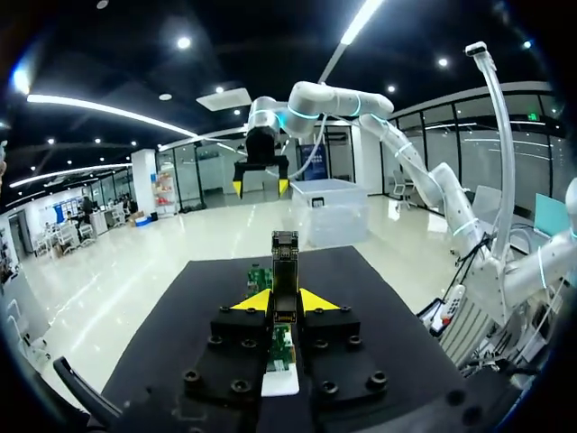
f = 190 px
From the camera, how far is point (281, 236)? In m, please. 0.124
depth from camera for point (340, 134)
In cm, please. 532.9
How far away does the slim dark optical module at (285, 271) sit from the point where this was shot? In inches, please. 4.7
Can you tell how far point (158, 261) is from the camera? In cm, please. 240.0
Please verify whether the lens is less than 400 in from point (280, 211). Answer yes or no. yes
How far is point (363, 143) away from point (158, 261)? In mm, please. 5740
